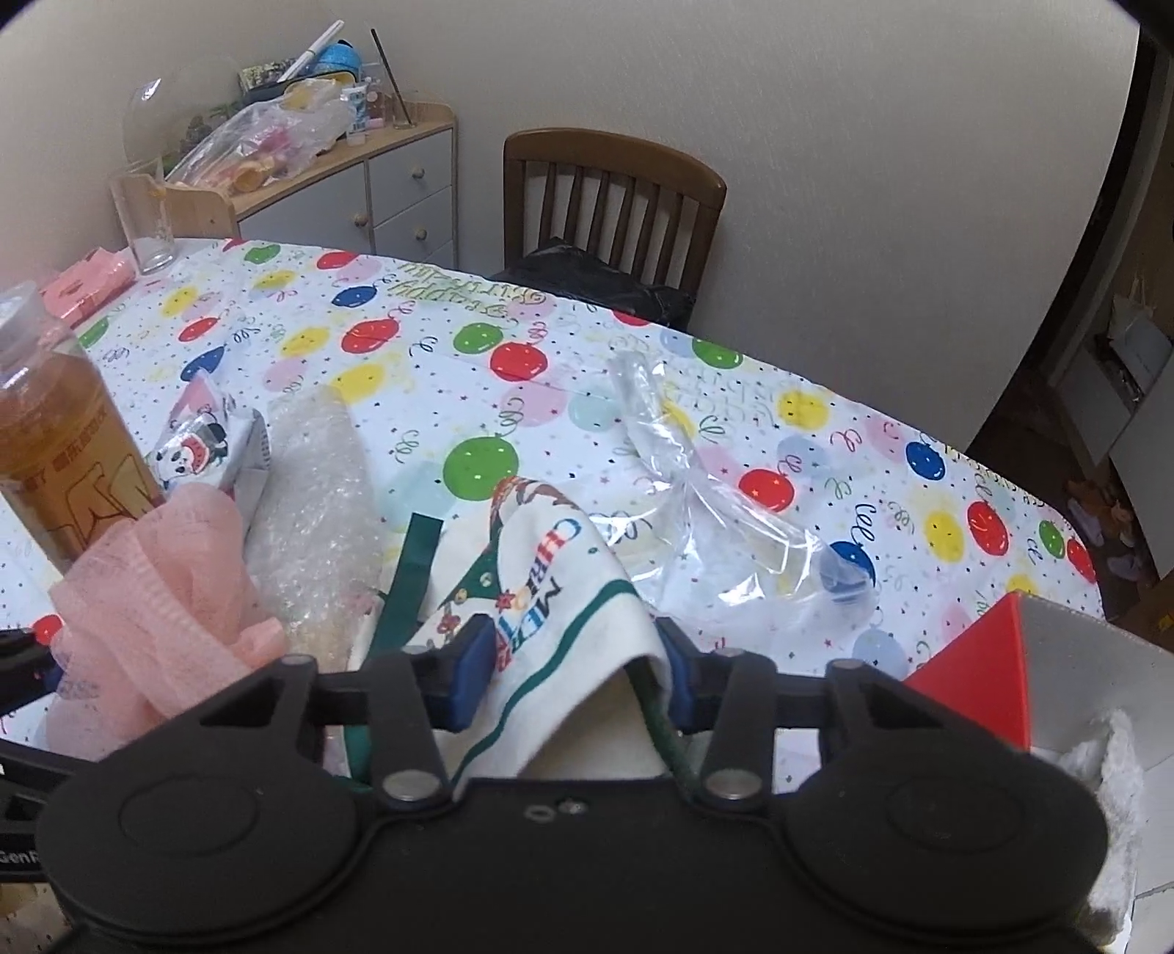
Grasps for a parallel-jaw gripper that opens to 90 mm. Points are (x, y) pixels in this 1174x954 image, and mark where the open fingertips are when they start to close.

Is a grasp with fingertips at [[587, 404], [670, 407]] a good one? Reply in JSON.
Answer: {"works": true}

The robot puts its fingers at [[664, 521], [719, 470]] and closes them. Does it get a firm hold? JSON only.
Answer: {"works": true}

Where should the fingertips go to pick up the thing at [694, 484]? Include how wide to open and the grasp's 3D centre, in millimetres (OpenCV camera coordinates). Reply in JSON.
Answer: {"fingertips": [[638, 516], [711, 447]], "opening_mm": 77, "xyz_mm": [58, -13, 311]}

